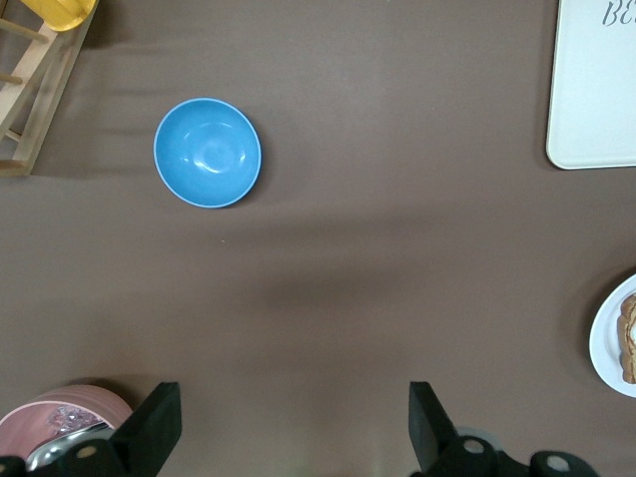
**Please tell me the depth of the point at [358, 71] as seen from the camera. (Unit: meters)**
0.508

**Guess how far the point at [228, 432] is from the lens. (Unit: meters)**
0.641

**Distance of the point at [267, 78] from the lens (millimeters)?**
511

